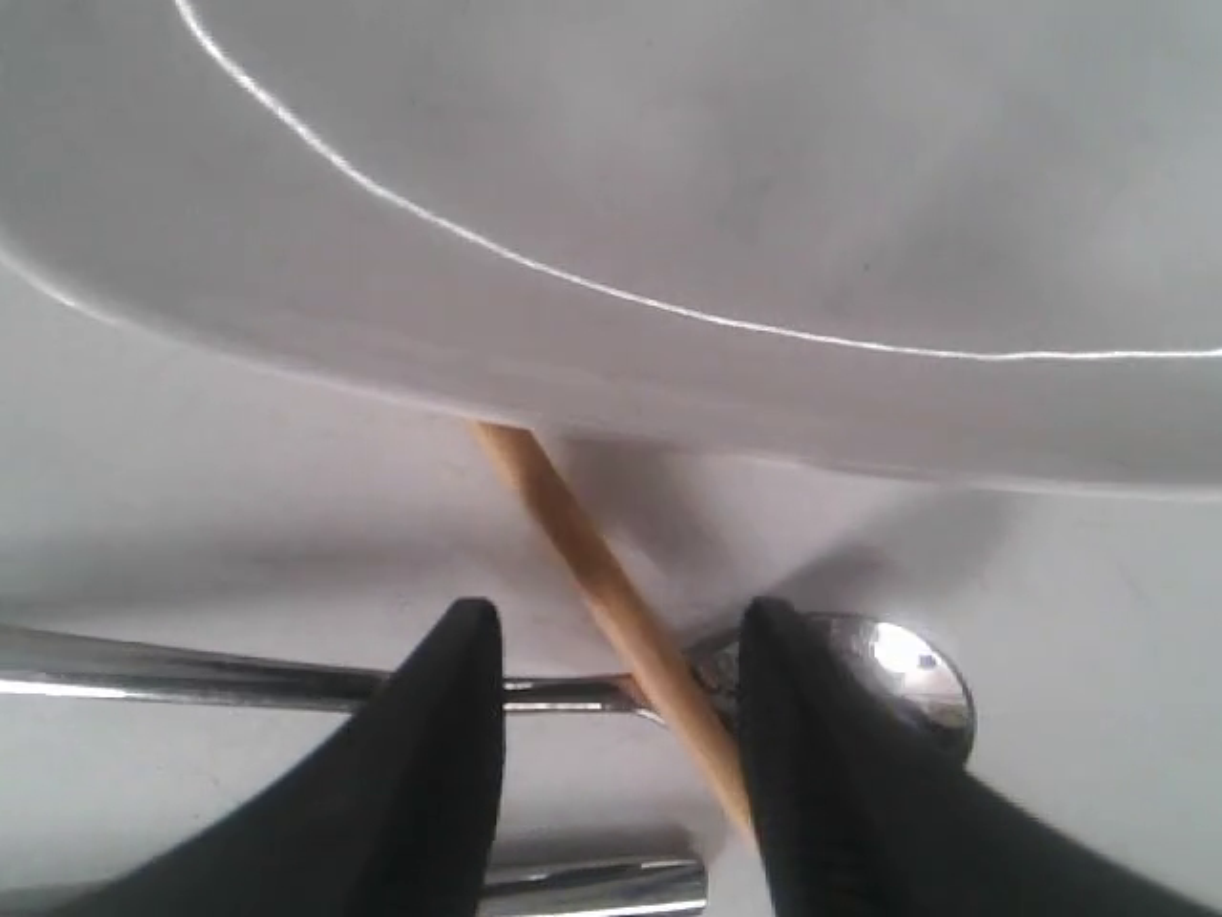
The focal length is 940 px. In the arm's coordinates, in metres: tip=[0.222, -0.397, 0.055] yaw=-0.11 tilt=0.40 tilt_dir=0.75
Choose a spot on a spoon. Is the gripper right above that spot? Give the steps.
Spoon: pixel (898, 681)
Spot straight below the gripper: (585, 627)
Gap right in the image ≈ 0.054 m
Gap up in the image ≈ -0.013 m
Image right, in the arm's axes = (cos(yaw), sin(yaw)) = (cos(-0.11), sin(-0.11)) = (0.994, -0.110)
Image up, in the arm's axes = (-sin(yaw), cos(yaw)) = (0.110, 0.994)
Move = gap right * image right + gap up * image up = 0.054 * (0.994, -0.110) + (-0.013) * (0.110, 0.994) = (0.052, -0.019) m
Target = tip + move = (0.222, -0.397) + (0.052, -0.019) = (0.274, -0.416) m
Distance to move = sqrt(0.052^2 + (-0.019)^2) = 0.055 m
Lined up (within 0.02 m)? 0.055 >= 0.02, so no
